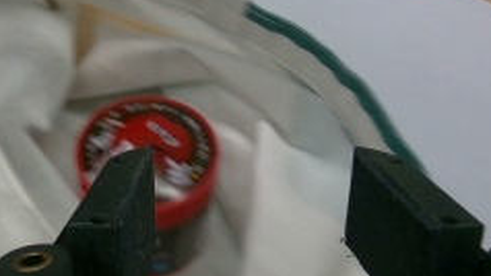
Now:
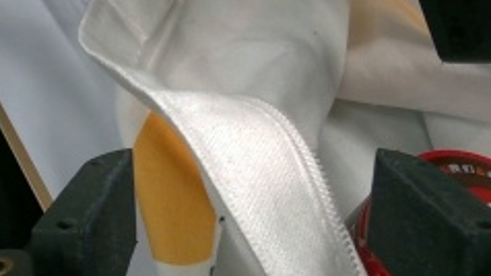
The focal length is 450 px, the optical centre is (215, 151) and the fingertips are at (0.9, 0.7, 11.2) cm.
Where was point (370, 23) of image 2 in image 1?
[95, 36]
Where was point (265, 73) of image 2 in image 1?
[2, 82]
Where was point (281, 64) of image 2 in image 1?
[11, 74]
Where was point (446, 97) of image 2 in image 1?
[153, 70]
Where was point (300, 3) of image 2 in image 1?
[28, 31]
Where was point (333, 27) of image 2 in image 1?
[55, 42]
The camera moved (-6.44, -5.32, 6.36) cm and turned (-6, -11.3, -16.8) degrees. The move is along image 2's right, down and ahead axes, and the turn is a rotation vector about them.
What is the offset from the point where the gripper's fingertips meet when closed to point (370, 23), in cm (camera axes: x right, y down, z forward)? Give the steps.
In image 1: (95, 36)
Lens distortion: small
Corrected for the turn = (95, 36) rotated by (6, 11.3, 16.8) degrees = (228, -29)
Shift in x = 228 - 370 = -142 px
Pixels from centre = 228 - 215 = 13 px
Depth = (focal length · move right - pixels from centre · move ahead) / shift = (450 · (-6.44) - 13 · 6.36) / (-142) = (-2898 - 82.68) / (-142) = -2980.68 / (-142) = 21.0 cm
Right of the camera = (x - centre x) · depth / focal length = (370 - 215) · 21.0 / 450 = 7.2 cm
Down from the camera = (y - centre y) · depth / focal length = (23 - 151) · 21.0 / 450 = -6.0 cm
Offset = (right, down, depth) - fingertips = (7.2, -6.0, 21.0) - (0.9, 0.7, 11.2) = (6.3, -6.7, 9.8) cm
Between the fingers? no
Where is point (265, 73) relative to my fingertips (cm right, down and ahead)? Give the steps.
In image 1: (2, 82)
Lens distortion: small
Corrected for the turn = (2, 82) rotated by (6, 11.3, 16.8) degrees = (131, -5)
Shift in x = 131 - 265 = -134 px
Pixels from centre = 131 - 215 = -84 px
Depth = (focal length · move right - pixels from centre · move ahead) / shift = (450 · (-6.44) - (-84) · 6.36) / (-134) = (-2898 - (-534.24)) / (-134) = -2363.76 / (-134) = 17.6 cm
Right of the camera = (x - centre x) · depth / focal length = (265 - 215) · 17.6 / 450 = 2.0 cm
Down from the camera = (y - centre y) · depth / focal length = (73 - 151) · 17.6 / 450 = -3.1 cm
Offset = (right, down, depth) - fingertips = (2.0, -3.1, 17.6) - (0.9, 0.7, 11.2) = (1.1, -3.8, 6.4) cm
Between the fingers? no
